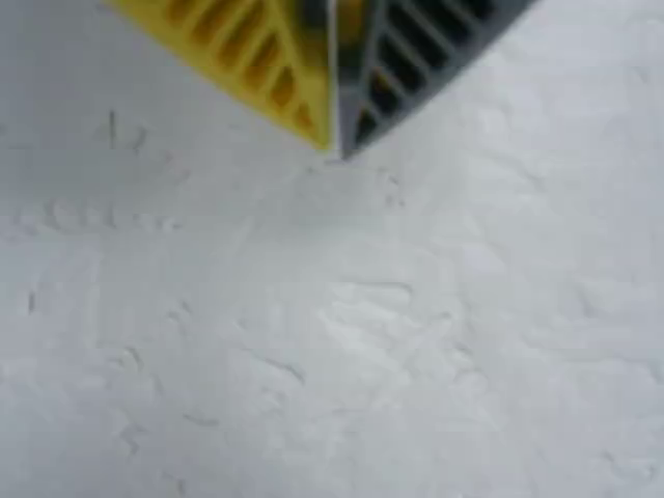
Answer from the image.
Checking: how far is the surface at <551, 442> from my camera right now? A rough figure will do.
About 148mm
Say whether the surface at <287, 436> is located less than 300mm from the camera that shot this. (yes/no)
Yes
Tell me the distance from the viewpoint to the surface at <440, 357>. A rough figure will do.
About 158mm
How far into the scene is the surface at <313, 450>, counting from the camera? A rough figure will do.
About 151mm
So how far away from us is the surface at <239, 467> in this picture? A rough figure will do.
About 150mm
